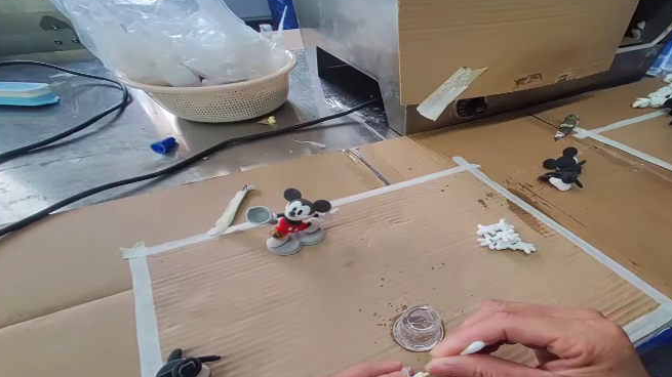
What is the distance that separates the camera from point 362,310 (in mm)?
253

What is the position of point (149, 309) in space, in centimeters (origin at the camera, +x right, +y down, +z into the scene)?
(-15.5, 13.8, 29.2)

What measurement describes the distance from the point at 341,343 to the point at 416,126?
404mm

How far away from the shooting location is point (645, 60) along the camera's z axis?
564 millimetres

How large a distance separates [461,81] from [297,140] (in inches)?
10.01

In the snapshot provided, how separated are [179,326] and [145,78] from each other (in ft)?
1.46

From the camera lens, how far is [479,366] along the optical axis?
0.419 ft

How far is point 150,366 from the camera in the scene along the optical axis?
0.25 metres

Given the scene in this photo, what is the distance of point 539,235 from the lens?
289 millimetres

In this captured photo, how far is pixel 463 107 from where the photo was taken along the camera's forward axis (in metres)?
0.48

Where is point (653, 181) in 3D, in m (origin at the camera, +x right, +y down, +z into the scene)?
(0.399, -0.017, 0.341)

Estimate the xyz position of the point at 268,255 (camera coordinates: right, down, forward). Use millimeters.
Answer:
(-62, 86, 320)

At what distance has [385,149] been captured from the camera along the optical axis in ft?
1.53

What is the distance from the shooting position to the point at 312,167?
0.45 metres

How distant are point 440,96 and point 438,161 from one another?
0.360 ft

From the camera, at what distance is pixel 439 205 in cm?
34.8

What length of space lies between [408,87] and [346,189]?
0.606 feet

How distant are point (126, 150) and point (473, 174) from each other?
0.49 m
